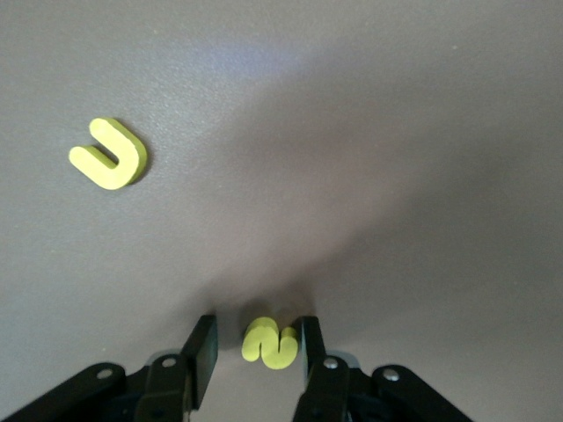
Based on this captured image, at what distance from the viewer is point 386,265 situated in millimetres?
150

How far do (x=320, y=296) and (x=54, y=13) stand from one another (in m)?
0.157

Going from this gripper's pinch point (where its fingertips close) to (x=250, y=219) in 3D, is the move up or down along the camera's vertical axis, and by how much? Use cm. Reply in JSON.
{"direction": "up", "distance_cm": 5.7}

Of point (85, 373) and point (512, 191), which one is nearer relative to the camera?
point (85, 373)

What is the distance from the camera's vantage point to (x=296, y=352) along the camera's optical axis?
152 mm

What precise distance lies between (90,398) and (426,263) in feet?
0.439

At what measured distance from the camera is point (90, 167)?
5.37 inches

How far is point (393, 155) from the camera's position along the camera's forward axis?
5.47 inches

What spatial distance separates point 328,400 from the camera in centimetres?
9.2

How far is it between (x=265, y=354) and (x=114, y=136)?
0.366 feet

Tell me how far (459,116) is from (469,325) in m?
0.095

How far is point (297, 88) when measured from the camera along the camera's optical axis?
0.134m

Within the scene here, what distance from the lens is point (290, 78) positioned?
133 millimetres

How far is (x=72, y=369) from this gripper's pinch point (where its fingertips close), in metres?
0.095

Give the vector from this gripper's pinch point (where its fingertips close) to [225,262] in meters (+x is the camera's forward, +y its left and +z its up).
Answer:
(-0.012, 0.015, 0.037)

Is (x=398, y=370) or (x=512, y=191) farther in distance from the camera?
(x=512, y=191)

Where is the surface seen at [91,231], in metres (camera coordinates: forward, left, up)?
(0.150, 0.085, -0.009)

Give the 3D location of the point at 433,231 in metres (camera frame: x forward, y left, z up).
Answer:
(0.146, -0.064, -0.008)

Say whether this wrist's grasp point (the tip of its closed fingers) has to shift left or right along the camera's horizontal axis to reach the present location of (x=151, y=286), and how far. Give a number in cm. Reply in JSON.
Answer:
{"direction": "left", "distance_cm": 5.0}

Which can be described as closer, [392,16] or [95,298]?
[392,16]

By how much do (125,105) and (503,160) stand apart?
0.156 m

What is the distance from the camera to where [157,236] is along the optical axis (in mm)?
149

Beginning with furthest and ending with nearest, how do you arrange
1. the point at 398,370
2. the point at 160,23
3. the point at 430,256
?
the point at 430,256
the point at 160,23
the point at 398,370

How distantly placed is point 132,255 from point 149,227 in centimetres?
1.6

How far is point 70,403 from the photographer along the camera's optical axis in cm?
9.6

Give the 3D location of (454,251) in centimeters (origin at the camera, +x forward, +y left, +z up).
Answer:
(14.8, -7.5, -1.7)

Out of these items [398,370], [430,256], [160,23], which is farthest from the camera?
[430,256]
